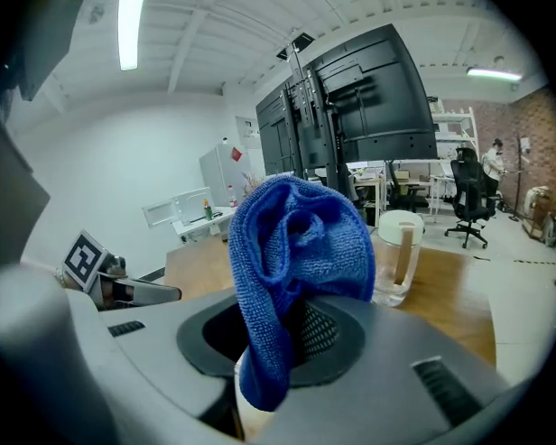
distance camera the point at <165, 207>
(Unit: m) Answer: 1.256 m
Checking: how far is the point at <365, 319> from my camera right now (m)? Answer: 0.052 m
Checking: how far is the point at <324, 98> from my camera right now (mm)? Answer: 485 mm
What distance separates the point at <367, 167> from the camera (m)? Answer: 2.075 m
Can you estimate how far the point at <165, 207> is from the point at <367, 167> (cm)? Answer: 306.8 cm
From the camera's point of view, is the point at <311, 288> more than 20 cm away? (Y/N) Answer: N
